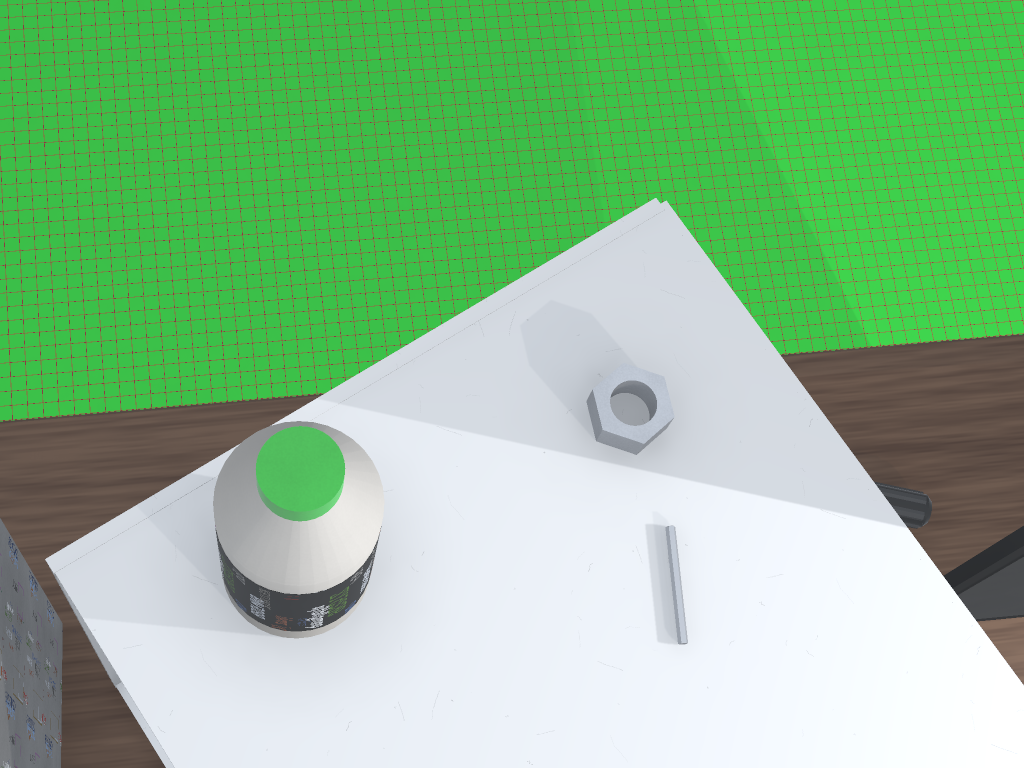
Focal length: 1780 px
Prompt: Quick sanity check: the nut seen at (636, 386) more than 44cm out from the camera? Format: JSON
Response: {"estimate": true}

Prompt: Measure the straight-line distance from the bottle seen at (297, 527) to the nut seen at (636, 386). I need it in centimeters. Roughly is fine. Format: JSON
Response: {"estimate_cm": 21}

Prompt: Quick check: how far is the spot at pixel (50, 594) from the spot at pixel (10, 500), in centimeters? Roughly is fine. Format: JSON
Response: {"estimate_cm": 6}

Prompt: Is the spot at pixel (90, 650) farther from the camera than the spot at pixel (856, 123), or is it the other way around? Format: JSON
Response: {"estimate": "spot at pixel (856, 123)"}

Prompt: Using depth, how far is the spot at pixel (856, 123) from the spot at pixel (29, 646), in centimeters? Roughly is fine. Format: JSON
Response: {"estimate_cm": 150}

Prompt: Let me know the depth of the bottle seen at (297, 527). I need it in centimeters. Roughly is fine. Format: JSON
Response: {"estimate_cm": 61}

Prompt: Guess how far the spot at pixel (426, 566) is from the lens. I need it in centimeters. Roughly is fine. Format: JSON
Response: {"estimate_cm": 74}

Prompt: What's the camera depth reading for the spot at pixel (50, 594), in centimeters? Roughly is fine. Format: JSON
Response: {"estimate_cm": 101}

